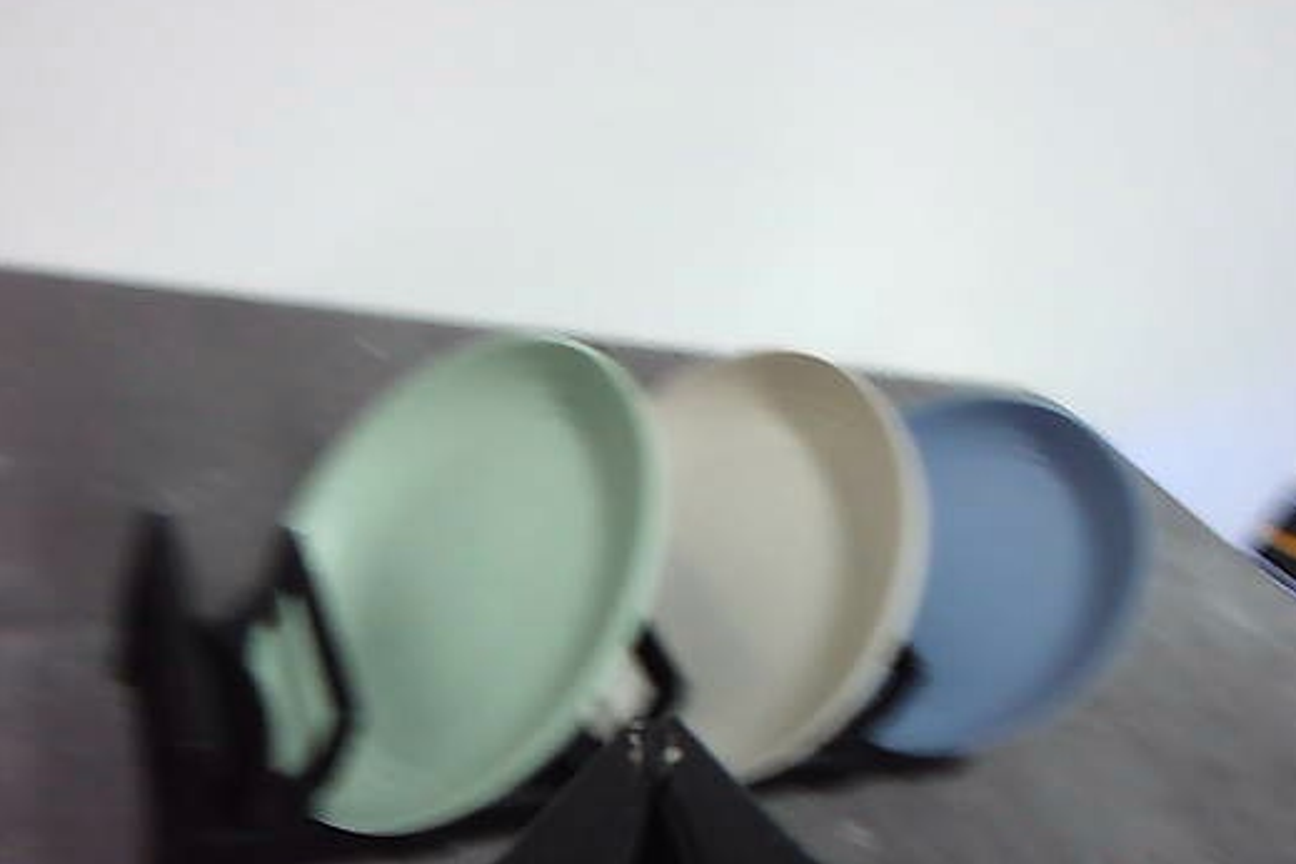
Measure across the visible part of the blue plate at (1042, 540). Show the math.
True span: about 17.5 cm
Edge pixels: (997, 743), (1035, 400)
Apparent span = sqrt((1035 - 997)^2 + (743 - 400)^2) = 345 px
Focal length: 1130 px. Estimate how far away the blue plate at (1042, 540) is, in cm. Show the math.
Depth = focal length * true span / apparent span = 1130 * 17.5 / 345 = 57.3 cm
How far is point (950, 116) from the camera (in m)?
0.911
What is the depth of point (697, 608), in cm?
51.9
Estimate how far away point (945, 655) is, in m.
0.566
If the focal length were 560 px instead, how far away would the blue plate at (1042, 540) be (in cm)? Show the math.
Depth = focal length * true span / apparent span = 560 * 17.5 / 345 = 28.4 cm
